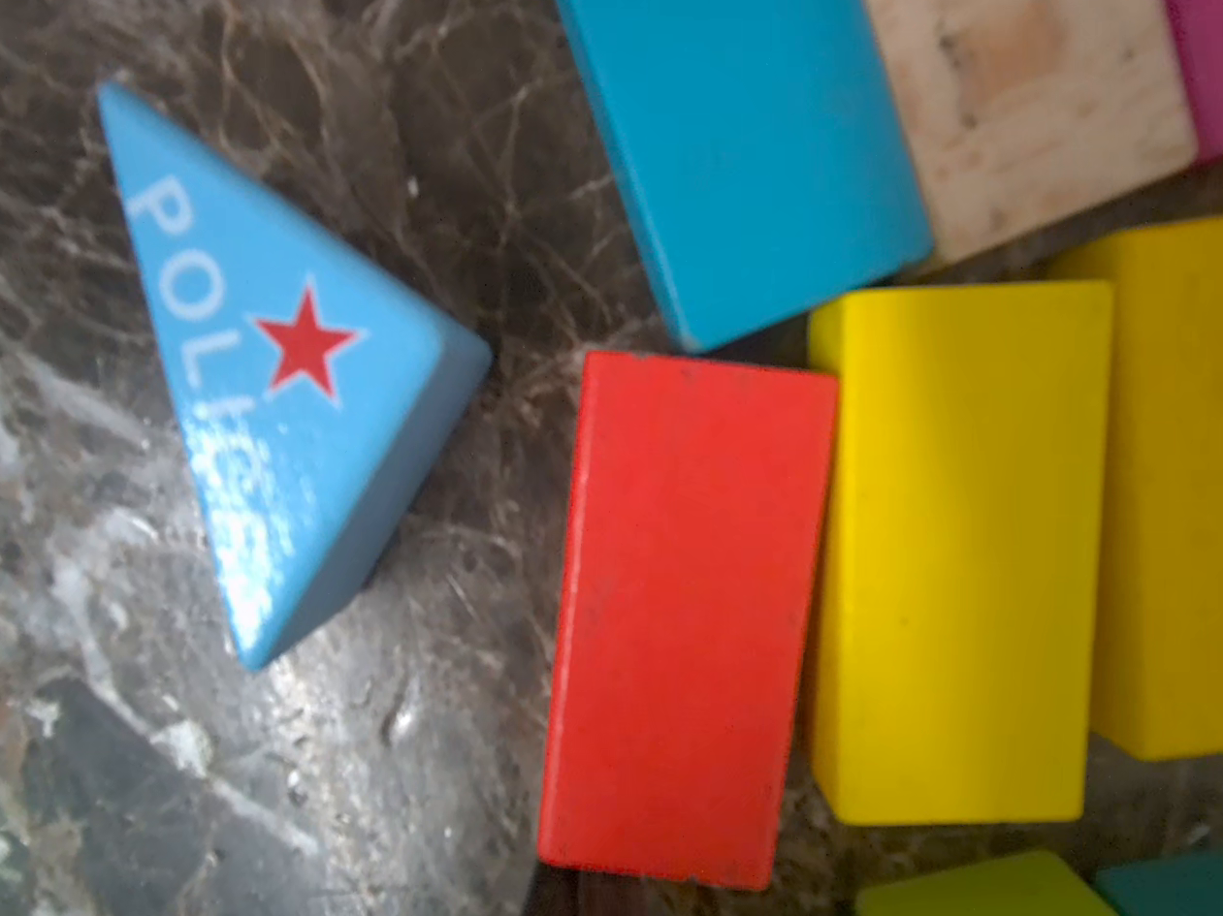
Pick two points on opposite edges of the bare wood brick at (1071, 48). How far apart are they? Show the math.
True size ≈ 2.9 cm
Edge pixels: (893, 96), (1168, 23)
Size in the image = sqrt((1168 - 893)^2 + (96 - 23)^2) = 285 px
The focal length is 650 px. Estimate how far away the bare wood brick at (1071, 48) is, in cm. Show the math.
Depth = focal length * true size / size in the image = 650 * 2.9 / 285 = 6.6 cm
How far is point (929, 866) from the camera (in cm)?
9.7
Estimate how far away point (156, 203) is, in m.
0.06
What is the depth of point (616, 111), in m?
0.07
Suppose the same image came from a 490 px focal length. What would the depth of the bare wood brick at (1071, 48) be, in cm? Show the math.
Depth = focal length * true size / size in the image = 490 * 2.9 / 285 = 5.0 cm
